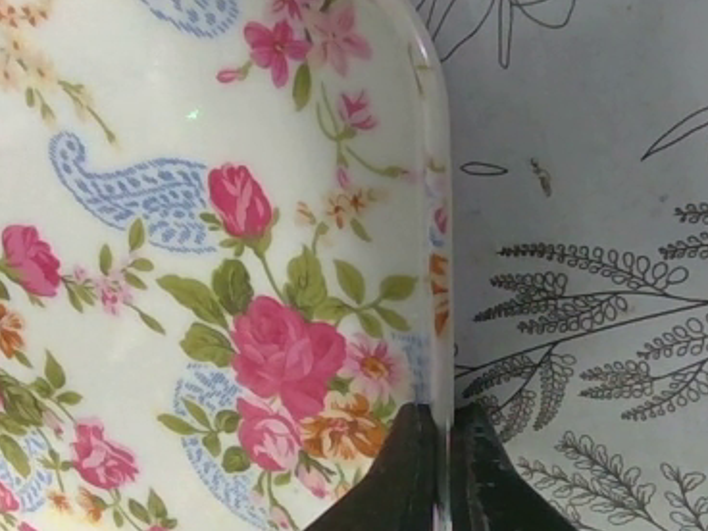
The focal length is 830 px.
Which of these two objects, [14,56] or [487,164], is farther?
[14,56]

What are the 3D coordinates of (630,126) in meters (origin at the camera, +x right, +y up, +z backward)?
(0.039, 0.020, -0.116)

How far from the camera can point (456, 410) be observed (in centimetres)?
13.7

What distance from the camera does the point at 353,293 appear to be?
0.477 feet

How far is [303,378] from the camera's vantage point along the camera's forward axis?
15.8 cm

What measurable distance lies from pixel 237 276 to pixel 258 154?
0.024m

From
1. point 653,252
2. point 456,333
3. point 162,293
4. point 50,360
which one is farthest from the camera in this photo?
point 50,360

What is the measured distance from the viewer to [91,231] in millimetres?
165

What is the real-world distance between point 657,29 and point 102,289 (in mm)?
114

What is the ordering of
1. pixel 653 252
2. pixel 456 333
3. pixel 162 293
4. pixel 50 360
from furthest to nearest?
1. pixel 50 360
2. pixel 162 293
3. pixel 456 333
4. pixel 653 252

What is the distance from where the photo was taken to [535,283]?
0.132m

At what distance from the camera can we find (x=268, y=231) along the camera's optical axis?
0.148 metres

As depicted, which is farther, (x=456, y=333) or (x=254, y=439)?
(x=254, y=439)

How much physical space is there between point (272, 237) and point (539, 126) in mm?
51

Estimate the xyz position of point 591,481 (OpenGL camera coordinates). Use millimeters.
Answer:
(43, -39, -144)

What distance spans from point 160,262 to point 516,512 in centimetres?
9.3

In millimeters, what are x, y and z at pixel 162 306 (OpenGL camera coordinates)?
(-36, -8, -166)

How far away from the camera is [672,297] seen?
0.123 m

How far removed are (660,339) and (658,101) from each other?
0.038m

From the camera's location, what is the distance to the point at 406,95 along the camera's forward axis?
127 millimetres

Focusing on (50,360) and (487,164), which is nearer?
(487,164)

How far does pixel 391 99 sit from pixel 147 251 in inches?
2.34

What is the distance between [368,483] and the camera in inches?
4.08
